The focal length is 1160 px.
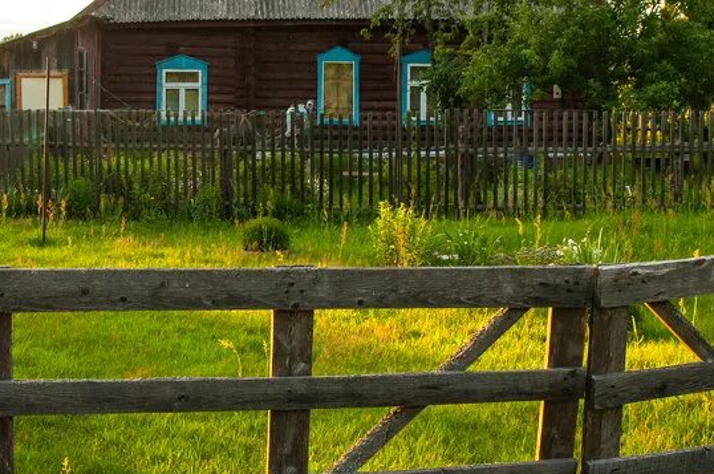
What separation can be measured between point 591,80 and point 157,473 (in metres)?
14.9

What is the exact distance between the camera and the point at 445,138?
16477 mm

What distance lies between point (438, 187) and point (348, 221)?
1.69 meters

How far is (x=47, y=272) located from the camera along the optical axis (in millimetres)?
3129

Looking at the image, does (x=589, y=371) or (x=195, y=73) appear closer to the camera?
(x=589, y=371)

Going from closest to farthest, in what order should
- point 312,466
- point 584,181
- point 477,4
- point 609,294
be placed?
point 609,294
point 312,466
point 584,181
point 477,4

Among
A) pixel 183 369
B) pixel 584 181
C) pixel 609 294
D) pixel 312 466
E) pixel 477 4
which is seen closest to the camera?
pixel 609 294

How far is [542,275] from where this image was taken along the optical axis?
3.71 metres

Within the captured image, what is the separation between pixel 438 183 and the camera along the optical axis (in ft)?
54.2

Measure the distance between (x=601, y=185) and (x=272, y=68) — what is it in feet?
35.7

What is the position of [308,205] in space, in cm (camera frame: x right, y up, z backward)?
(-68, 45, -1609)

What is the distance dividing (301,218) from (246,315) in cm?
572

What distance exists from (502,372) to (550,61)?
51.0 ft

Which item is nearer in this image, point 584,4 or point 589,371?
point 589,371

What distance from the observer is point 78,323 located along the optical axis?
30.4ft

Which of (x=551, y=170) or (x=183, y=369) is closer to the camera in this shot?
(x=183, y=369)

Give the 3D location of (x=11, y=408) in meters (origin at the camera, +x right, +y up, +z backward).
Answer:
(-0.95, -0.47, -3.17)

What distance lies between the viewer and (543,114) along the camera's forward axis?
16.5 metres

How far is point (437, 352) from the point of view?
8192 millimetres

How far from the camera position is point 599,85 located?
19.2 meters

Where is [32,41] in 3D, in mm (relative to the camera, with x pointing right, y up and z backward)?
(-7356, 4424, -25925)

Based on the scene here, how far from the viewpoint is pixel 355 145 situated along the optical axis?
16452 mm

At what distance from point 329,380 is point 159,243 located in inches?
408
